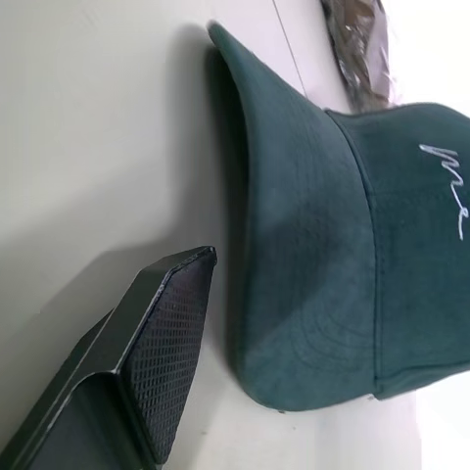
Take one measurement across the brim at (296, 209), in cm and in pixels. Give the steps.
Real span: about 12.8 cm
Edge pixels: (288, 85), (310, 408)
Span in the image = sqrt((310 - 288)^2 + (408 - 85)^2) = 324 px
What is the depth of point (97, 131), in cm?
9.2
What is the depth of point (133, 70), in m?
0.108
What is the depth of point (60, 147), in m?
0.081
